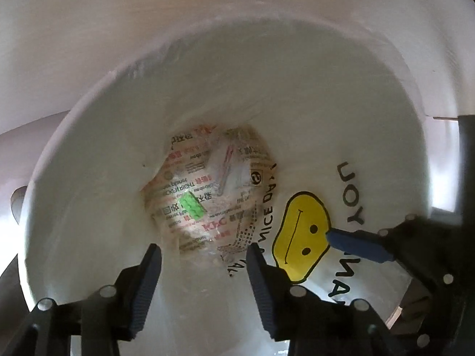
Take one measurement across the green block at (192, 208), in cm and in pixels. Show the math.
Actual size ≈ 5.0 cm
Edges: (182, 194), (200, 219)
Size in the image = √((200 - 182)² + (219 - 194)²) = 31 px
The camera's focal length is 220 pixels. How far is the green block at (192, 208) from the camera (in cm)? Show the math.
Distance = focal length × actual size / size in the image = 220 × 5.0 / 31 = 35.5 cm
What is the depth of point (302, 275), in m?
0.22
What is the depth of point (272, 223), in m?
0.29
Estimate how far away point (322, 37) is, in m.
0.07
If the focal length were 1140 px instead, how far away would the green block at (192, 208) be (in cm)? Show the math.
Distance = focal length × actual size / size in the image = 1140 × 5.0 / 31 = 183.9 cm
